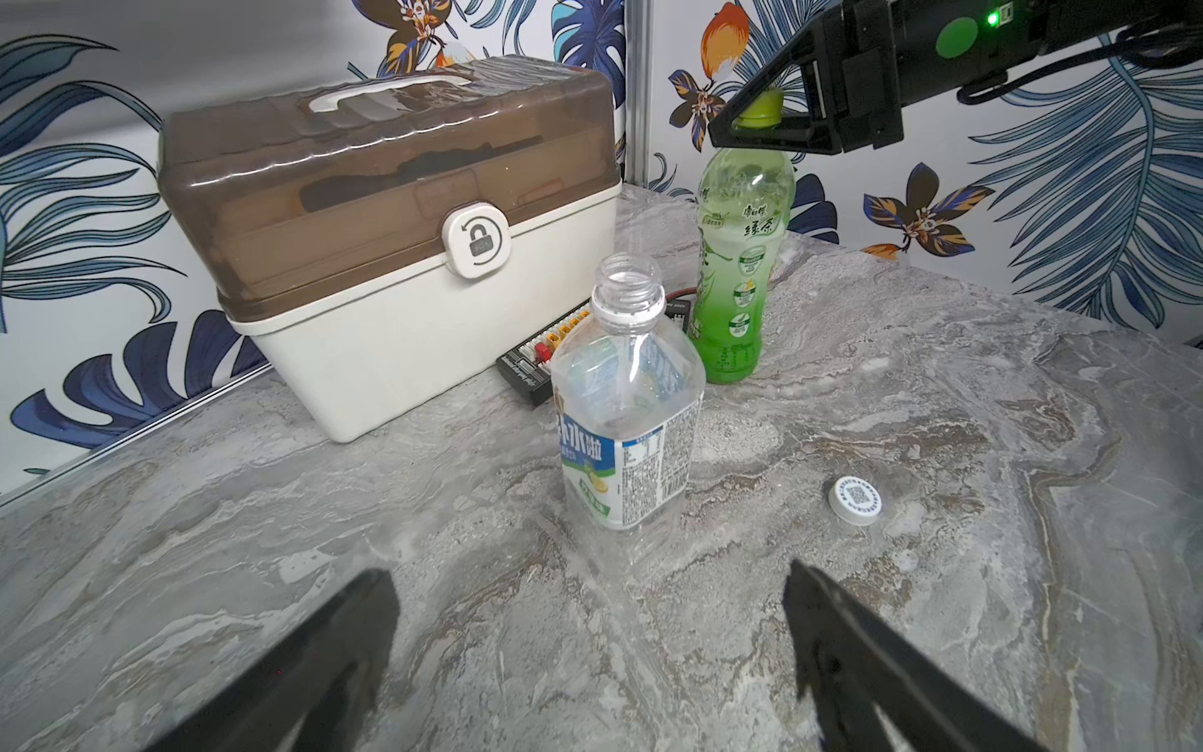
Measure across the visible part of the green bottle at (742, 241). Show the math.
True size: about 18.0 cm
Edges: (731, 382), (750, 149)
Size in pixels = sqrt((750 - 731)^2 + (382 - 149)^2) = 234 px
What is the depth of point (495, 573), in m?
0.278
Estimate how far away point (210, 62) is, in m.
0.357
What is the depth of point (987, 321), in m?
0.442
